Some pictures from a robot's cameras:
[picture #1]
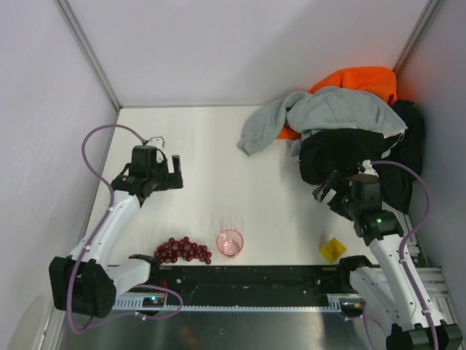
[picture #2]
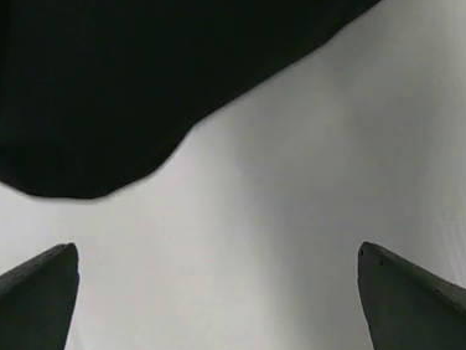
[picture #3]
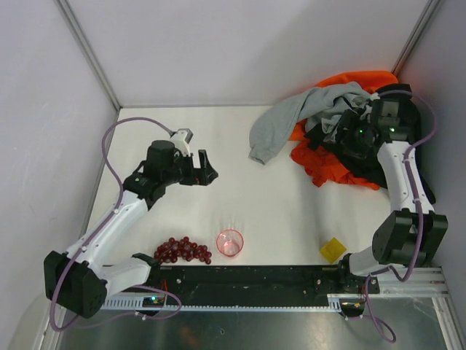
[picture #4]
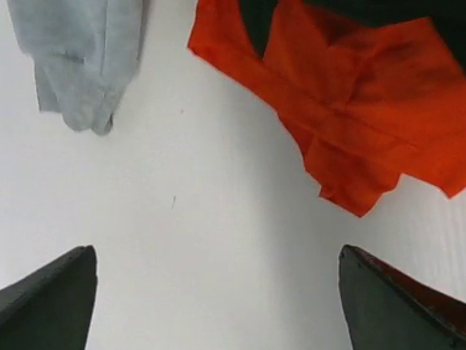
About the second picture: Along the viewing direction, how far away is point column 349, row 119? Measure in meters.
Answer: ~0.273 metres
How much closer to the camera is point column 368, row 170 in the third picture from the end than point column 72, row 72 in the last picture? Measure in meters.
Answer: 0.123 metres
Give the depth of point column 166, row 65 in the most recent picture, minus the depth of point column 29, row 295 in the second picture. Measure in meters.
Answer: 0.275 metres
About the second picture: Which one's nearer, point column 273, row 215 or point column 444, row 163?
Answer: point column 444, row 163
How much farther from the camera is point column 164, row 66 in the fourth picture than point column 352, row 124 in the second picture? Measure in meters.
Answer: 0.114 metres
